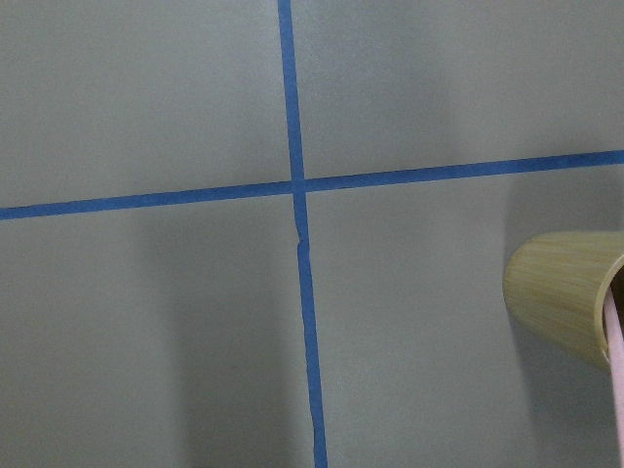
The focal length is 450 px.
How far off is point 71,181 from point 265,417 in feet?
0.801

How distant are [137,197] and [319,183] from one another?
145 mm

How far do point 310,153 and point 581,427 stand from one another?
0.963 ft

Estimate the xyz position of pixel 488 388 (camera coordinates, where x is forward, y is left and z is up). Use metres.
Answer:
(0.344, -0.134, -0.119)

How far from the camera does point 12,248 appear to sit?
1.203ft

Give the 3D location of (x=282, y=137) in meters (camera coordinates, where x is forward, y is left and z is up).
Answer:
(0.351, 0.024, 0.074)

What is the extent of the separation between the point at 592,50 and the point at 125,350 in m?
0.428

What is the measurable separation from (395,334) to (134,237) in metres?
0.220

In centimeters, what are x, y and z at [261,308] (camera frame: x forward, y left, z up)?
(35.4, 4.0, -6.0)

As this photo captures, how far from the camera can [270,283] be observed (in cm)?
35.4

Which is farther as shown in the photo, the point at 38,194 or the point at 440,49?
the point at 38,194

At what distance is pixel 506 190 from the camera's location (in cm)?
34.0

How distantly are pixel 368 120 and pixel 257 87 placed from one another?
0.294 feet

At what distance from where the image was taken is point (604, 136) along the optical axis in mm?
335

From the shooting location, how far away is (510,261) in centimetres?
33.9

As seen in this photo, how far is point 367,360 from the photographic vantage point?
1.148 feet

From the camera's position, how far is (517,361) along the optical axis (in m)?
0.342

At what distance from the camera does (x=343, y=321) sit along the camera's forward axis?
35.0 centimetres

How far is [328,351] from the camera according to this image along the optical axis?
1.154 ft
